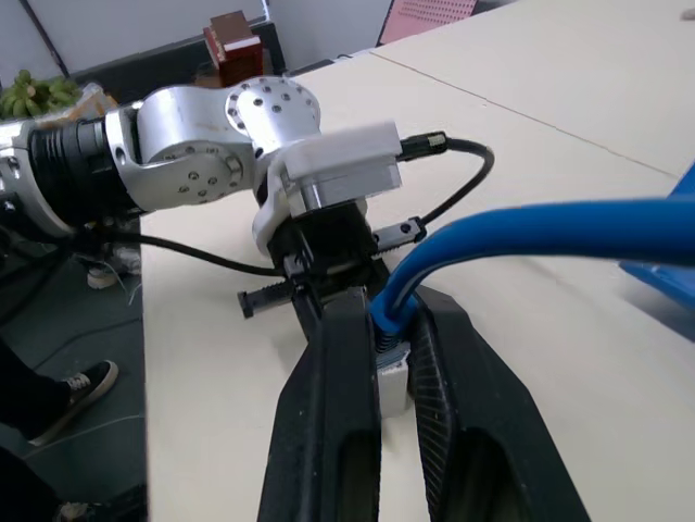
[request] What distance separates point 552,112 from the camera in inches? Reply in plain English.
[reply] In camera coordinates, point 552,112 has a depth of 16.0 inches.
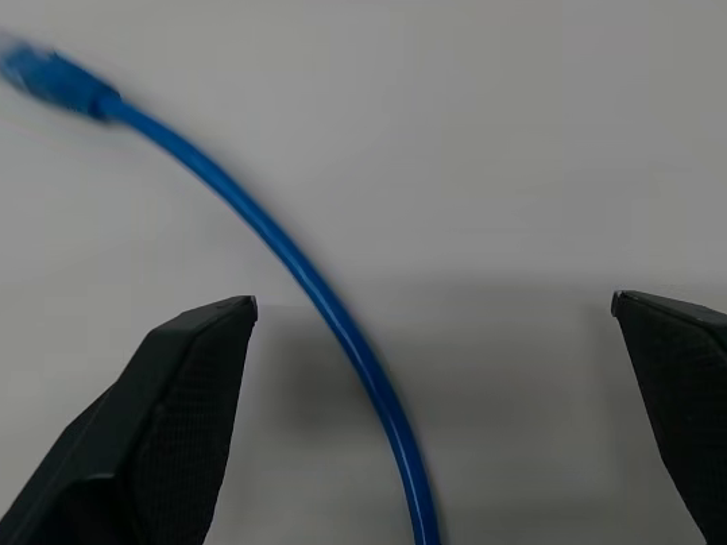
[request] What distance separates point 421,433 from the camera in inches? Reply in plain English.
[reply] In camera coordinates, point 421,433 has a depth of 4.2 inches.
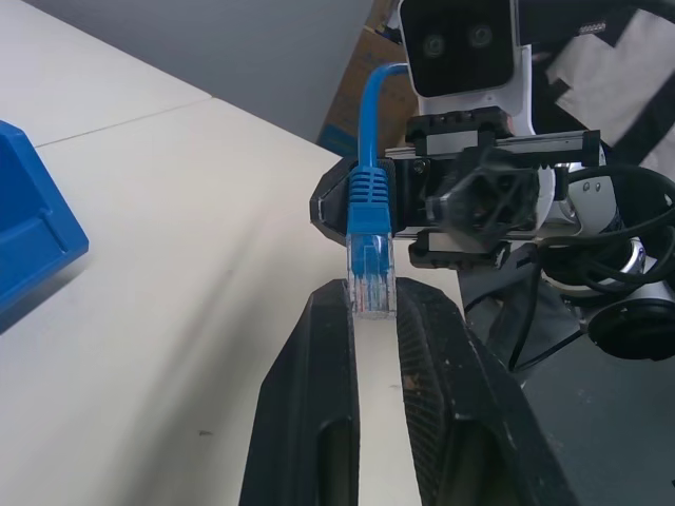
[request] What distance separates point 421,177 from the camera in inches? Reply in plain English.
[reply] In camera coordinates, point 421,177 has a depth of 6.6 inches.
